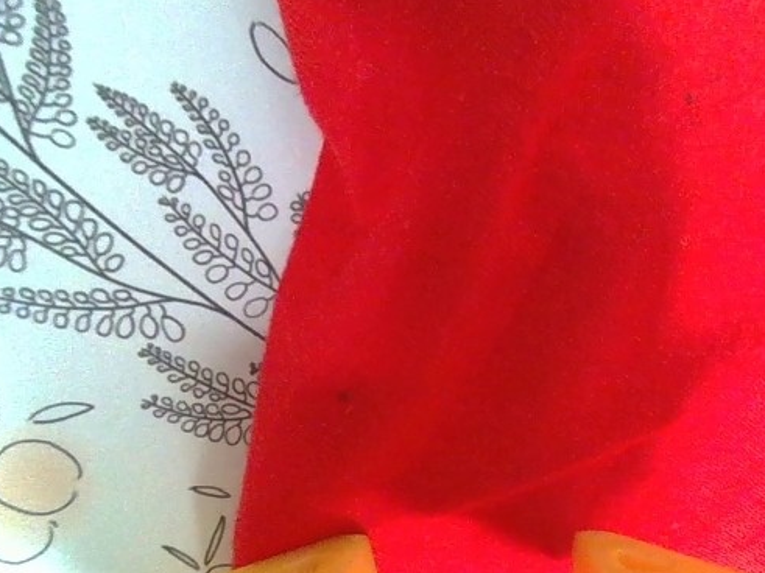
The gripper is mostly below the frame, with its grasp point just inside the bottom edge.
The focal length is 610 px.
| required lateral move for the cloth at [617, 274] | Right. |
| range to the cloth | 8.8cm. |
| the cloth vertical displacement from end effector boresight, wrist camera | Up by 4.1cm. |
